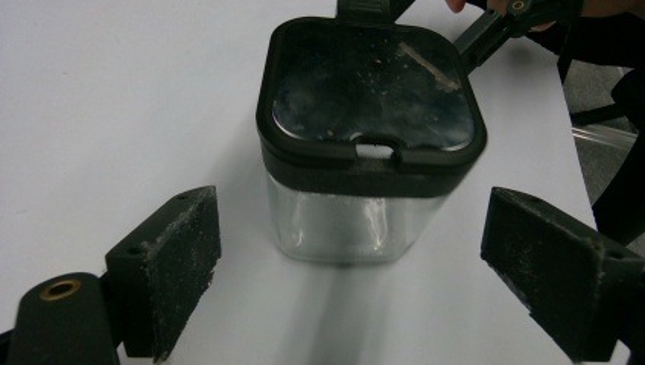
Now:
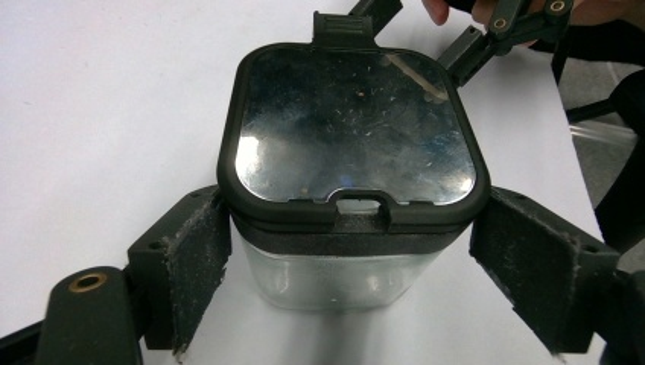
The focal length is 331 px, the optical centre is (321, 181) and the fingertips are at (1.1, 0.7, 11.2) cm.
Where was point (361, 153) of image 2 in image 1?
[378, 107]
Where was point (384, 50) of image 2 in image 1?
[399, 27]
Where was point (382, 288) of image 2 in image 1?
[388, 242]
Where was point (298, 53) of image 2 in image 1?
[325, 26]
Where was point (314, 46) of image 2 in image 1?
[337, 20]
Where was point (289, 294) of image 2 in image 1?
[305, 244]
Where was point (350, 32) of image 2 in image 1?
[370, 10]
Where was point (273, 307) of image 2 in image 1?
[288, 259]
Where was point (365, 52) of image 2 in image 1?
[383, 27]
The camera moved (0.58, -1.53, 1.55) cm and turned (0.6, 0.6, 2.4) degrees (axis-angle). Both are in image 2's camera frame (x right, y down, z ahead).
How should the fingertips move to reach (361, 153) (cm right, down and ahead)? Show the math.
Same point in image 1: (378, 107)
Lens distortion: small
Corrected for the turn = (378, 107) rotated by (-0.6, -0.6, -2.4) degrees = (371, 109)
Parallax in y = 109 - 153 = -44 px
Pixels from centre = 109 - 181 = -72 px
Depth = (focal length × move down - pixels from centre × move ahead) / parallax = (331 × (-1.53) - (-72) × 1.55) / (-44) = (-506.43 - (-111.6)) / (-44) = -394.83 / (-44) = 9.0 cm
Right of the camera = (x - centre x) × depth / focal length = (361 - 321) × 9.0 / 331 = 1.1 cm
Down from the camera = (y - centre y) × depth / focal length = (153 - 181) × 9.0 / 331 = -0.8 cm
From the fingertips = (right, down, depth) - fingertips = (1.1, -0.8, 9.0) - (1.1, 0.7, 11.2) = (0.0, -1.5, -2.2) cm
If I closed now, would that point be between the fingertips? no
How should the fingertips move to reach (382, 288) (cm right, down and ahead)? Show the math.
Same point in image 1: (388, 242)
Lens distortion: small
Corrected for the turn = (388, 242) rotated by (-0.6, -0.6, -2.4) degrees = (387, 243)
Parallax in y = 243 - 288 = -45 px
Pixels from centre = 243 - 181 = 62 px
Depth = (focal length × move down - pixels from centre × move ahead) / parallax = (331 × (-1.53) - 62 × 1.55) / (-45) = (-506.43 - 96.1) / (-45) = -602.53 / (-45) = 13.4 cm
Right of the camera = (x - centre x) × depth / focal length = (382 - 321) × 13.4 / 331 = 2.5 cm
Down from the camera = (y - centre y) × depth / focal length = (288 - 181) × 13.4 / 331 = 4.3 cm
From the fingertips = (right, down, depth) - fingertips = (2.5, 4.3, 13.4) - (1.1, 0.7, 11.2) = (1.4, 3.6, 2.2) cm
If I closed now, would that point be between the fingertips? no
